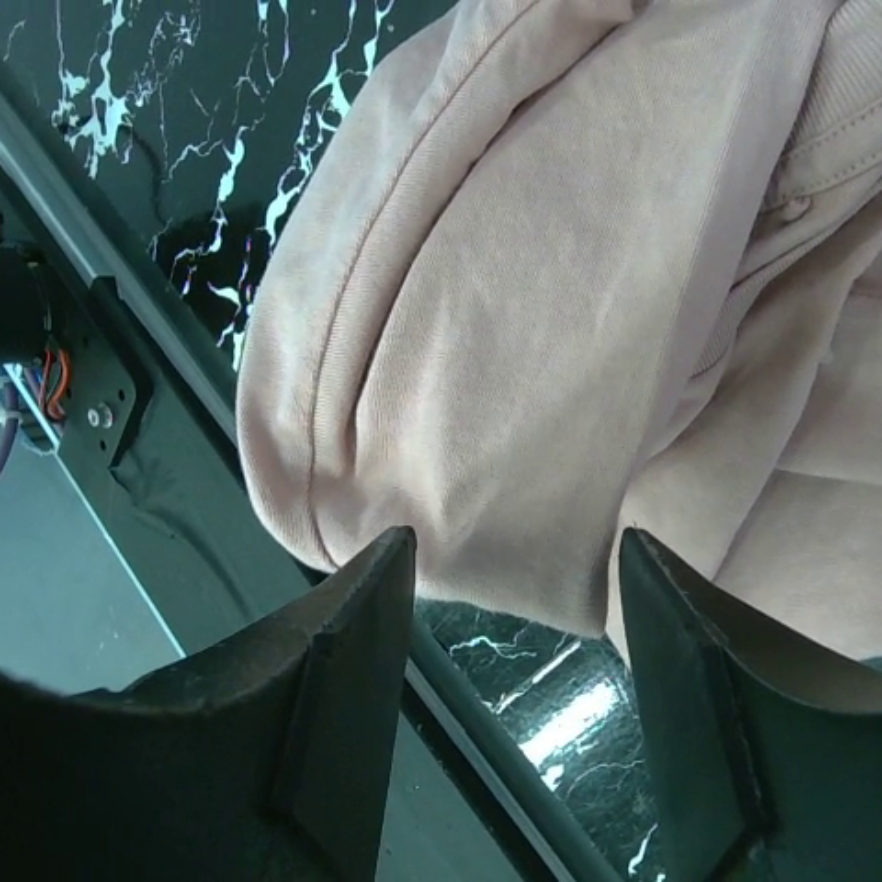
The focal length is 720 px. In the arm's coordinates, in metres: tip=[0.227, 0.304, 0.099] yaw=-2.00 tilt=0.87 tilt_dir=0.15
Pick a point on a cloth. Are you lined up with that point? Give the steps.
Cloth: pixel (559, 320)
Going straight down, the gripper lands at: (526, 537)
Offset right in the image ≈ 0.001 m
Offset up in the image ≈ 0.046 m
Image right, in the arm's axes = (cos(yaw), sin(yaw)) = (cos(-2.00), sin(-2.00)) = (-0.416, -0.909)
Image up, in the arm's axes = (-sin(yaw), cos(yaw)) = (0.909, -0.416)
Move = offset right × image right + offset up × image up = 0.001 × (-0.416, -0.909) + 0.046 × (0.909, -0.416) = (0.041, -0.020) m
Goal = tip + move = (0.227, 0.304) + (0.041, -0.020) = (0.268, 0.284) m
Length of the move = √(0.041² + (-0.020)²) = 0.046 m
Lined up (within 0.02 m)? 0.046 ≥ 0.02, so no
